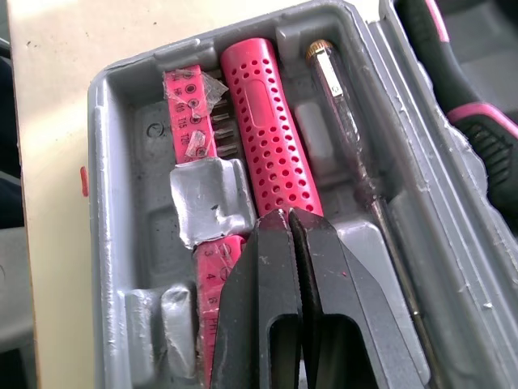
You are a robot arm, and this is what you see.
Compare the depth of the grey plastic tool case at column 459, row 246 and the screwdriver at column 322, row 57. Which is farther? The screwdriver.
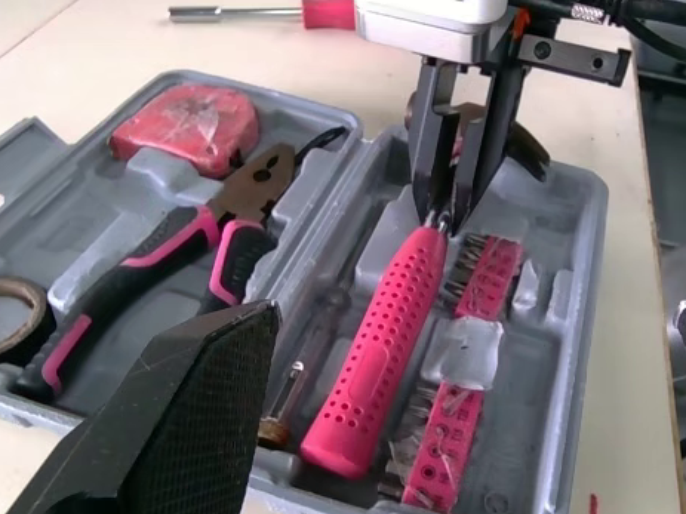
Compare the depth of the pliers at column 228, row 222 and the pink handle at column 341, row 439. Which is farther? The pliers.
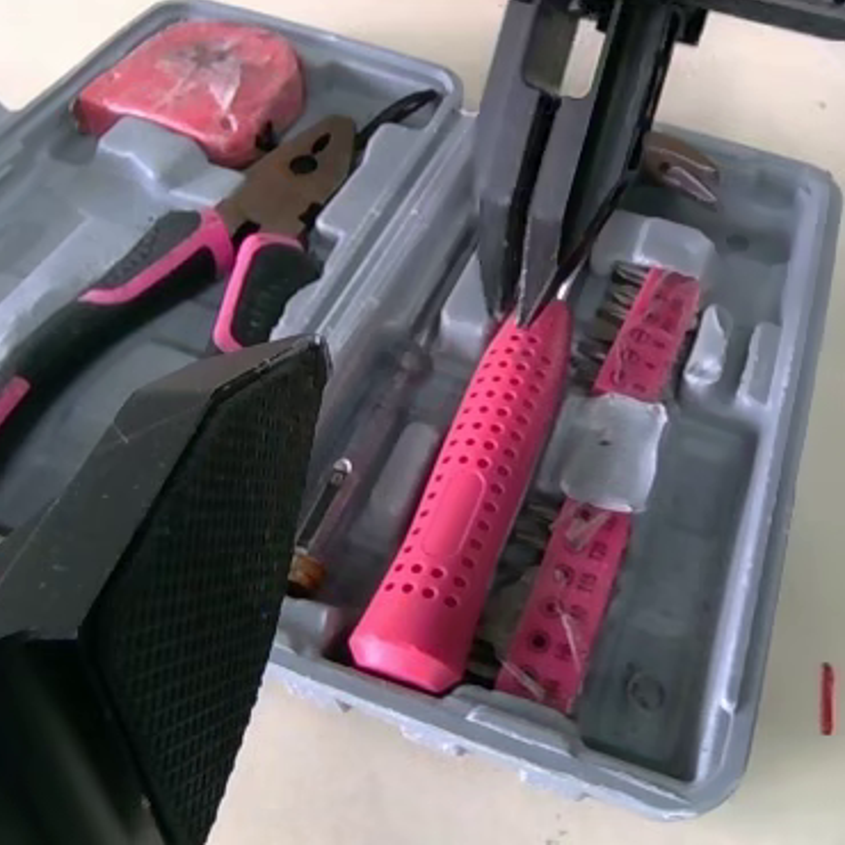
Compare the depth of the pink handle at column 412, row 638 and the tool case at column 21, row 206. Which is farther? The tool case.
